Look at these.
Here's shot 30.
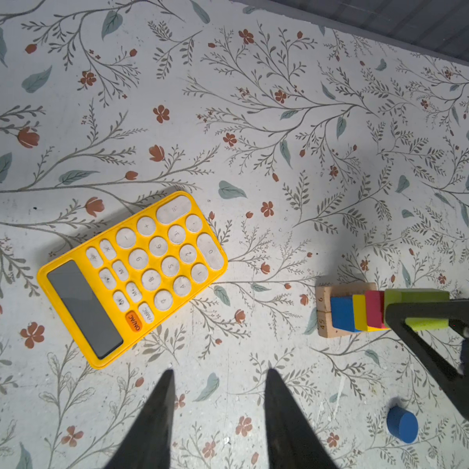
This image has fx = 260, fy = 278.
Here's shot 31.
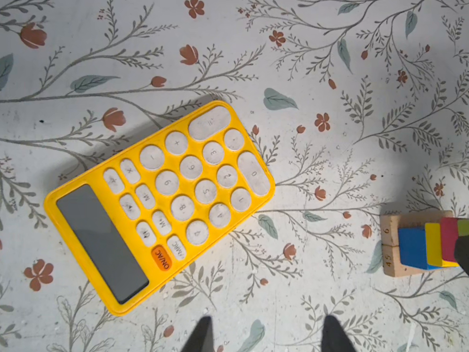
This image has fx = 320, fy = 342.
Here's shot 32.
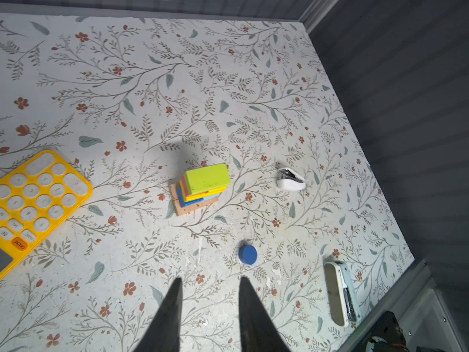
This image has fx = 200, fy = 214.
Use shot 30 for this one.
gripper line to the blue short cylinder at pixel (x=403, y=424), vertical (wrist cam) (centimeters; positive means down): 22
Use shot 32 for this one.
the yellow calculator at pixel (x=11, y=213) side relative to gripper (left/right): left
